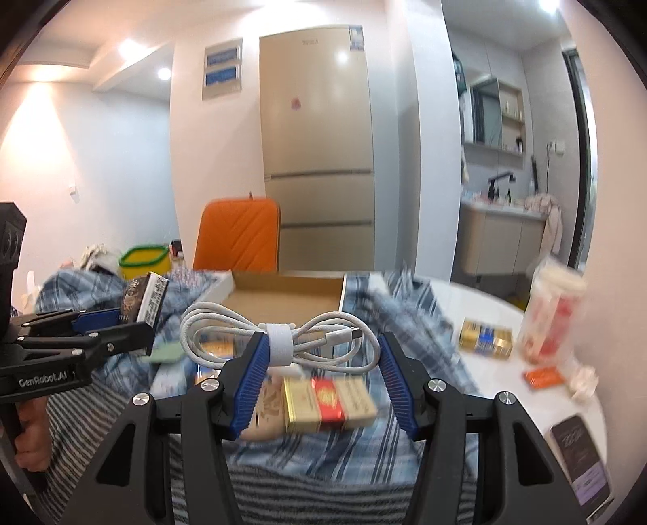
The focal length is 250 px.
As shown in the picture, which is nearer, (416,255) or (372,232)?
(372,232)

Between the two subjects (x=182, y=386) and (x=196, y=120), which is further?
(x=196, y=120)

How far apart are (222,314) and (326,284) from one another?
0.336 meters

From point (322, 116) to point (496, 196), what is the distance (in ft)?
4.469

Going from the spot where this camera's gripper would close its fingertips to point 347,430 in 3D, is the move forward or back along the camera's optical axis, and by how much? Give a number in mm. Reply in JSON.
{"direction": "forward", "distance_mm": 79}

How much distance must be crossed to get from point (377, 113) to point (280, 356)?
1720 mm

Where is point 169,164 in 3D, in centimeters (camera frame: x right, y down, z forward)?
(-216.6, -152.1, 276.1)

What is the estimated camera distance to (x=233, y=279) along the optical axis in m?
0.496

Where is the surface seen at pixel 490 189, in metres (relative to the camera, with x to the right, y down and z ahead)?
(1.204, -0.599, 1.423)

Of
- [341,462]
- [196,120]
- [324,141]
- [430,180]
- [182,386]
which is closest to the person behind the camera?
[341,462]

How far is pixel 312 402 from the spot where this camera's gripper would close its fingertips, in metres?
0.119

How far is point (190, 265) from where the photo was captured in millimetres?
1860

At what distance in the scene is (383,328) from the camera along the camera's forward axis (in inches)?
13.33

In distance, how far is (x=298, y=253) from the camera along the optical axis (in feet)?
4.040

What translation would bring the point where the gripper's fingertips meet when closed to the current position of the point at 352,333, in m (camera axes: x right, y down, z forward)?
(0.015, -0.002, 0.006)

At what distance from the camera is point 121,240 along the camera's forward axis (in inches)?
86.90

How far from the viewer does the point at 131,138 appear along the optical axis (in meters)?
2.023

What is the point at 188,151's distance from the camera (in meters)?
1.493

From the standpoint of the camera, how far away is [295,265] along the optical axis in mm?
1257

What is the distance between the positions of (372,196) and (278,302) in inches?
32.52

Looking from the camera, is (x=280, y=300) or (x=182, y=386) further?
(x=280, y=300)

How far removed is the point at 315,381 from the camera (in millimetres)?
240

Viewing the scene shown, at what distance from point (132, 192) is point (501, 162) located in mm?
3783

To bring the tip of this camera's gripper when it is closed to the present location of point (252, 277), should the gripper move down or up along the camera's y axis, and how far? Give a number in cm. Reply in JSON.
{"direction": "up", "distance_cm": 2.7}

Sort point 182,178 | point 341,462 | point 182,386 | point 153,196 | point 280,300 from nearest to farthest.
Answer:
1. point 341,462
2. point 182,386
3. point 280,300
4. point 182,178
5. point 153,196

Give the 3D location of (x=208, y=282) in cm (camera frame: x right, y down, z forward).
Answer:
(-27.0, 2.4, 54.1)

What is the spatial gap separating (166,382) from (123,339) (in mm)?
138
